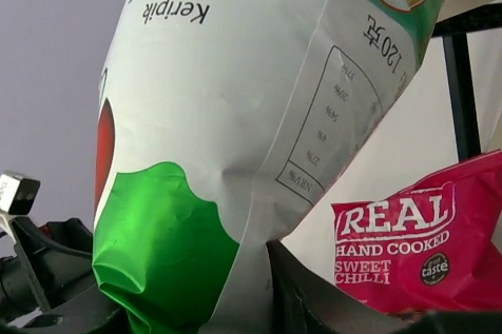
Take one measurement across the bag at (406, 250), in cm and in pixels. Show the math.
Actual span ≈ 15.0 cm
Edge pixels: (335, 265), (491, 234)
Apparent span = √((491 - 335)² + (265 - 234)²) = 159 px
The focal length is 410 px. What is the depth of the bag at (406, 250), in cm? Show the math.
Distance from the camera = focal length × actual span / apparent span = 410 × 15.0 / 159 = 38.7 cm
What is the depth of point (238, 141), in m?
0.092
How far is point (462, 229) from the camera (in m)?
0.361
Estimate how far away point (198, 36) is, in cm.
9.6
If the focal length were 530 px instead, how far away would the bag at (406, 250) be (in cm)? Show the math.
Distance from the camera = focal length × actual span / apparent span = 530 × 15.0 / 159 = 50.0 cm
